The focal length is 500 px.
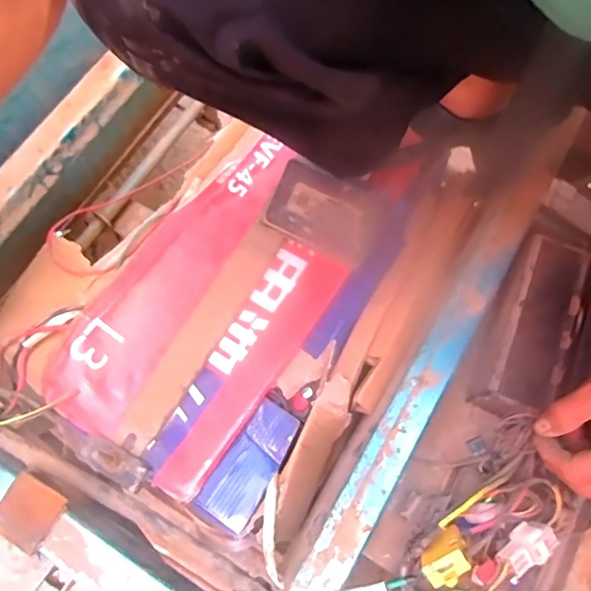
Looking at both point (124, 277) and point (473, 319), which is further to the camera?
point (124, 277)

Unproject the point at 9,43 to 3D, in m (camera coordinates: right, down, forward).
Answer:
(-0.170, -0.150, 0.300)

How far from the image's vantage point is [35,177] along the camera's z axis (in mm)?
562

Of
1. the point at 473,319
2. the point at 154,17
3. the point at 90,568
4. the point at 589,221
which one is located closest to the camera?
the point at 154,17

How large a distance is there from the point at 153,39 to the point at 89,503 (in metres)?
0.412

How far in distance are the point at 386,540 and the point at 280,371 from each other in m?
0.197

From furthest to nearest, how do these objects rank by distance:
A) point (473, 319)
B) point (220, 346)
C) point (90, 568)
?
point (220, 346)
point (473, 319)
point (90, 568)

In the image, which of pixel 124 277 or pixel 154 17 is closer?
pixel 154 17

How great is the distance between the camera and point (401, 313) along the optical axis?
54.1 cm

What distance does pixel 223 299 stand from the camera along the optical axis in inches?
22.03

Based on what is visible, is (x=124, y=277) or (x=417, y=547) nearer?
(x=417, y=547)

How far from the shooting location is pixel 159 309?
1.824ft

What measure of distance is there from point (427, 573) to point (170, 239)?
1.394ft

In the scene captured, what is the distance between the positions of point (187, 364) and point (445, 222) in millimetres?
324

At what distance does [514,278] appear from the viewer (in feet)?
1.789

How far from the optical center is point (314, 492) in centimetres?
54.4

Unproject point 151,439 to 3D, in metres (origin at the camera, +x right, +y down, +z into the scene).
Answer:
(-0.145, 0.145, 0.509)

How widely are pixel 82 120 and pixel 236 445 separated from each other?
40.8cm

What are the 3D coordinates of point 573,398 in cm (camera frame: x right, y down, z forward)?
(23.3, 8.6, 42.3)

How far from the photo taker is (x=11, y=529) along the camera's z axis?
422mm

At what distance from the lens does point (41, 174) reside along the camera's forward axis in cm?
56.7

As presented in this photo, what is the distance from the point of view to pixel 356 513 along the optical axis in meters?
0.428

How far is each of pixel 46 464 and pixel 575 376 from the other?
1.687 ft
